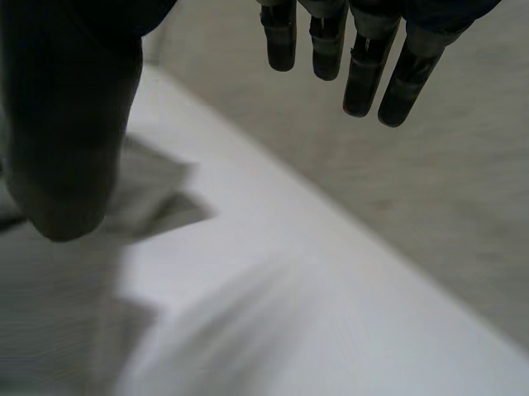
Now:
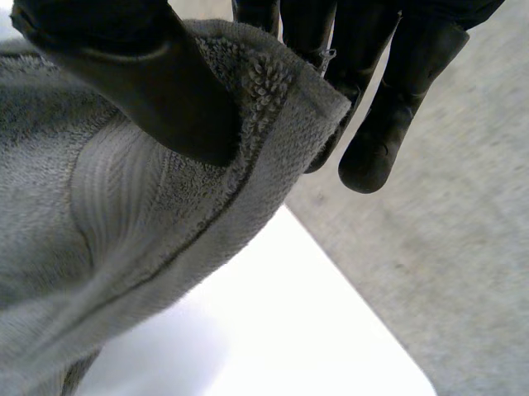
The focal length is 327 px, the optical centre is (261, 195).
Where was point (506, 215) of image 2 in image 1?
out of view
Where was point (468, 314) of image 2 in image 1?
out of view
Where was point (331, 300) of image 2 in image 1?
[430, 305]
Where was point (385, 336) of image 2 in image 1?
[494, 333]
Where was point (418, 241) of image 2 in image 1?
[508, 226]
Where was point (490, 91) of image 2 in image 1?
out of view
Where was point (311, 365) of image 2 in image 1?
[440, 378]
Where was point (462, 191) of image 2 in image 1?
out of view
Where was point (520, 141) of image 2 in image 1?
out of view
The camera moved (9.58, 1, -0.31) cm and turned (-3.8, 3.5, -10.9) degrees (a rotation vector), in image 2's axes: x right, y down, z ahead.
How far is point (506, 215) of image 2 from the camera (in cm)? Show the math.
Match in image 1: out of view, so can't triangulate
Depth ≈ 53.1 cm
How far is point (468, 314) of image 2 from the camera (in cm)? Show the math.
Match in image 1: out of view, so can't triangulate
Depth ≈ 58.3 cm
